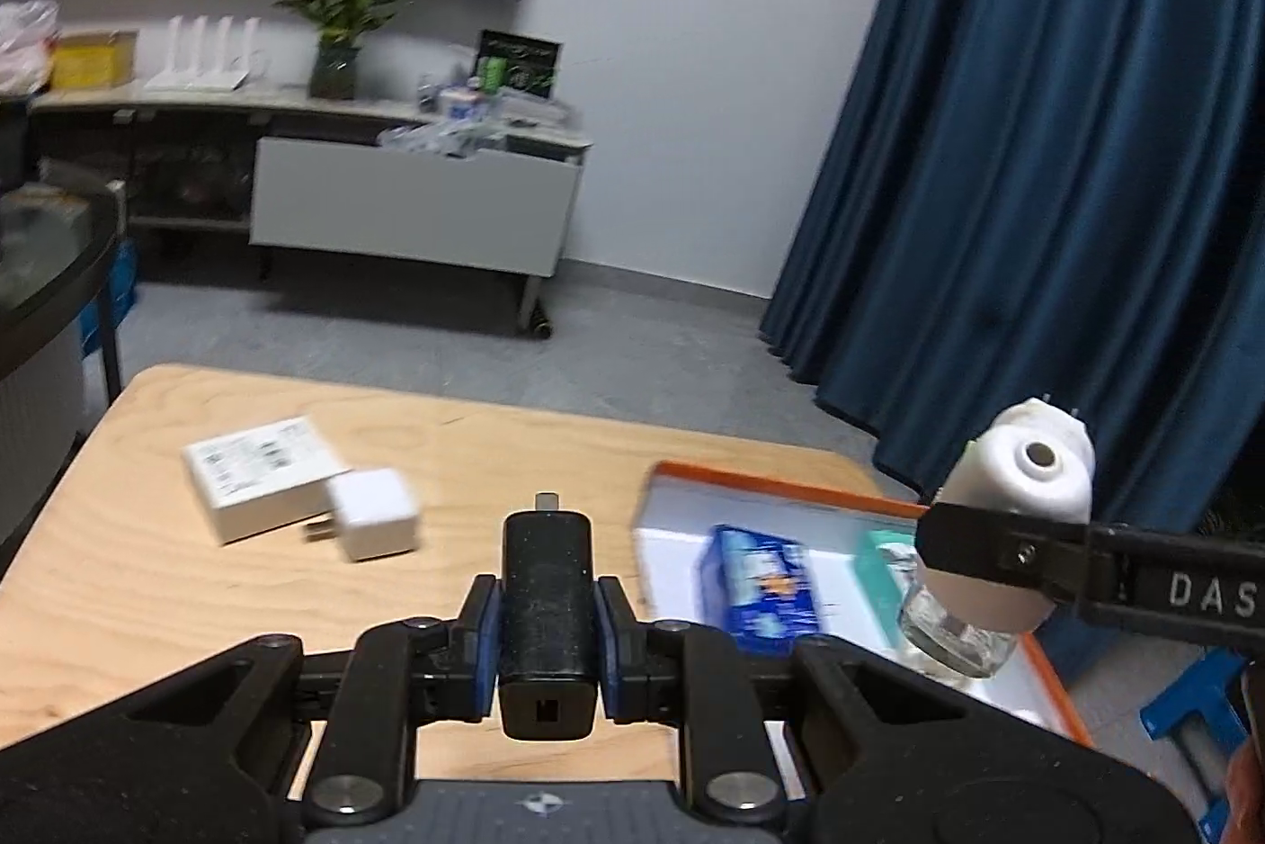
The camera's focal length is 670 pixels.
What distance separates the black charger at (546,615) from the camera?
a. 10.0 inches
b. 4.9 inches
b
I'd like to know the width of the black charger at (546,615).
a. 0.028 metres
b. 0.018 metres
b
